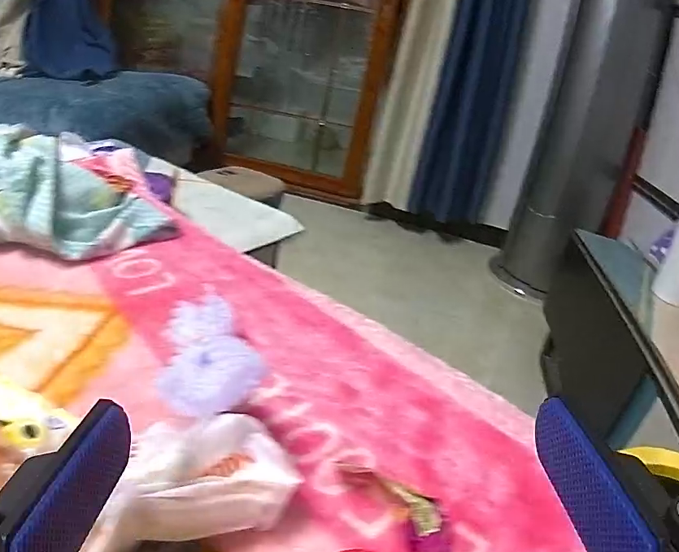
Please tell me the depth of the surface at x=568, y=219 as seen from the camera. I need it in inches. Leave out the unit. 72.5
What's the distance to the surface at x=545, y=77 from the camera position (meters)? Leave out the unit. 1.991
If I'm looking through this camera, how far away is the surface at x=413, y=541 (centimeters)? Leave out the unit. 23.3
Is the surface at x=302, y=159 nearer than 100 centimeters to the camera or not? No
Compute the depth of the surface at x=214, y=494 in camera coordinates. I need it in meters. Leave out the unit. 0.213
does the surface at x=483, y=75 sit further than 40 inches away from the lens Yes
